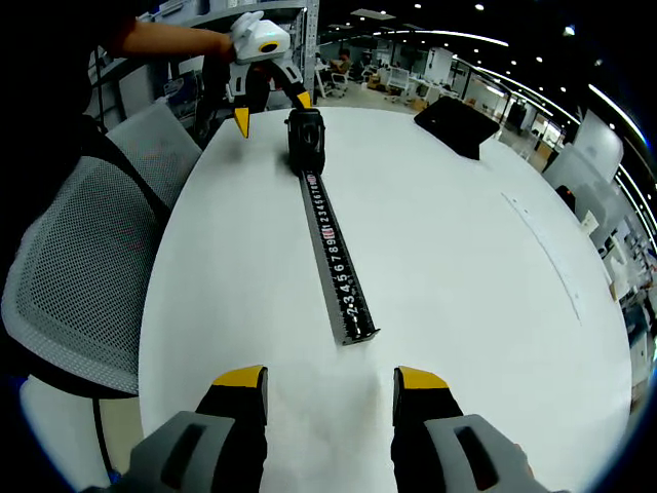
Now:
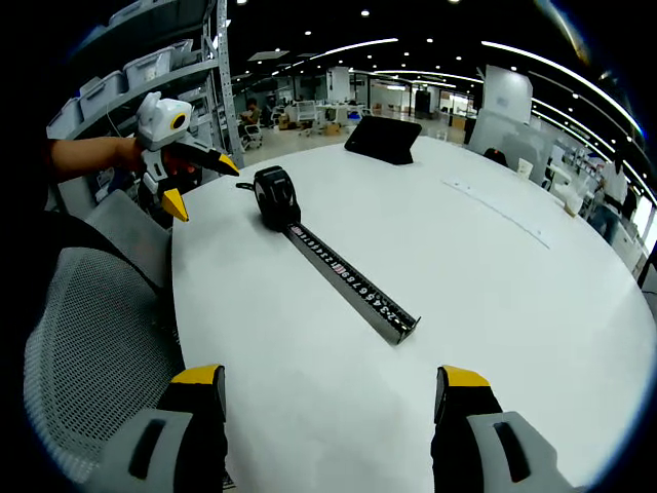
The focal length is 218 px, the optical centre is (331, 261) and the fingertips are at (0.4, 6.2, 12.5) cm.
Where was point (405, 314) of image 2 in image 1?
[368, 316]
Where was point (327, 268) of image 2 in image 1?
[316, 228]
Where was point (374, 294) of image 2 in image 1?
[347, 276]
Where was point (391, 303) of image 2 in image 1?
[360, 296]
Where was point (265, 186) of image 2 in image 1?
[295, 125]
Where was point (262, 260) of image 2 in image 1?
[266, 200]
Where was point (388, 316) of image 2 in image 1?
[348, 309]
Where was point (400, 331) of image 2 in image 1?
[351, 334]
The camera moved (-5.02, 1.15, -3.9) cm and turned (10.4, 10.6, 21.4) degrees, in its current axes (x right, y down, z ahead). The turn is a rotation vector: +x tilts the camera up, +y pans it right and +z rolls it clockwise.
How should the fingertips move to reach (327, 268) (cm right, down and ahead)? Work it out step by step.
Same point in image 1: (316, 228)
Lens distortion: small
Without the rotation = (316, 228) rotated by (-10.4, -10.6, -21.4) degrees = (272, 282)
Parallax in x = 272 - 327 = -55 px
Pixels from centre = 272 - 331 = -59 px
Depth = (focal length · move right - pixels from centre · move ahead) / parallax = (218 · (-5.02) - (-59) · (-3.9)) / (-55) = (-1094.36 - 230.1) / (-55) = -1324.46 / (-55) = 24.1 cm
Right of the camera = (x - centre x) · depth / focal length = (327 - 331) · 24.1 / 218 = -0.4 cm
Down from the camera = (y - centre y) · depth / focal length = (268 - 261) · 24.1 / 218 = 0.8 cm
From the fingertips = (right, down, depth) - fingertips = (-0.4, 0.8, 24.1) - (0.4, 6.2, 12.5) = (-0.8, -5.4, 11.6) cm
If I closed now, would that point be between the fingertips? no
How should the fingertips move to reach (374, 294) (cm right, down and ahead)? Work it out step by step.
Same point in image 1: (347, 276)
Lens distortion: small
Without the rotation = (347, 276) rotated by (-10.4, -10.6, -21.4) degrees = (319, 316)
Parallax in x = 319 - 374 = -55 px
Pixels from centre = 319 - 331 = -12 px
Depth = (focal length · move right - pixels from centre · move ahead) / parallax = (218 · (-5.02) - (-12) · (-3.9)) / (-55) = (-1094.36 - 46.8) / (-55) = -1141.16 / (-55) = 20.7 cm
Right of the camera = (x - centre x) · depth / focal length = (374 - 331) · 20.7 / 218 = 4.1 cm
Down from the camera = (y - centre y) · depth / focal length = (294 - 261) · 20.7 / 218 = 3.1 cm
From the fingertips = (right, down, depth) - fingertips = (4.1, 3.1, 20.7) - (0.4, 6.2, 12.5) = (3.7, -3.1, 8.2) cm
If I closed now, would that point be between the fingertips? no
